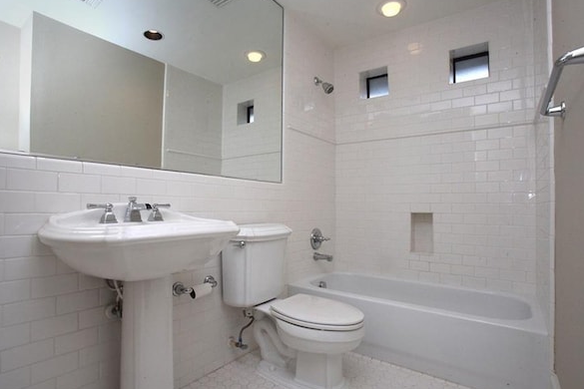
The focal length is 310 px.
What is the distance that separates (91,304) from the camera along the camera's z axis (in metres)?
1.23

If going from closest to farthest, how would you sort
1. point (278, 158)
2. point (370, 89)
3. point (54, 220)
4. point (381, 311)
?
point (54, 220) < point (381, 311) < point (278, 158) < point (370, 89)

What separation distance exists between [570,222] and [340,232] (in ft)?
5.90

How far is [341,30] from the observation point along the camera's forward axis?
2571 millimetres

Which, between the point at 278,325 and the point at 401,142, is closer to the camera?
the point at 278,325

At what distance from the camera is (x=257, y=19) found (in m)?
2.23

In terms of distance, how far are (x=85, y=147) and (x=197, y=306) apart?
954 millimetres

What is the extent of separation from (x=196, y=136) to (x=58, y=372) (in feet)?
4.37

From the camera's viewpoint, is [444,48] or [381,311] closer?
[381,311]

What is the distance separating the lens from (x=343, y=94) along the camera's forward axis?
2836 millimetres

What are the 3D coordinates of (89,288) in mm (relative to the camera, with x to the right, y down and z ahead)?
(-830, 386, 1227)

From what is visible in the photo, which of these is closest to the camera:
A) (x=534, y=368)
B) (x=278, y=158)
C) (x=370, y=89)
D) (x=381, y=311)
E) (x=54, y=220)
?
(x=54, y=220)

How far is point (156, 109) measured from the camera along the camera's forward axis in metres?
1.73

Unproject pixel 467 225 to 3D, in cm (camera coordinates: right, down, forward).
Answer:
(128, 23, 226)

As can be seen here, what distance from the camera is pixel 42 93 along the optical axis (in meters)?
1.28

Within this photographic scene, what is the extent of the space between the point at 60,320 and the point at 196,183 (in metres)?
0.82

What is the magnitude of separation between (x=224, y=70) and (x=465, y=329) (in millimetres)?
2173

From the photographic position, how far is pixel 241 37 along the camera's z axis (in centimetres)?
224

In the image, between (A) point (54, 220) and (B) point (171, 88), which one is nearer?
(A) point (54, 220)

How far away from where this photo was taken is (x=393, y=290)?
2437mm

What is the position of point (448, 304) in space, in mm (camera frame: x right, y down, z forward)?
(1128, 796, 2222)

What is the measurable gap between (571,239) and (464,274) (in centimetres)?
127

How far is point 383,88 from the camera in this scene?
2780 mm
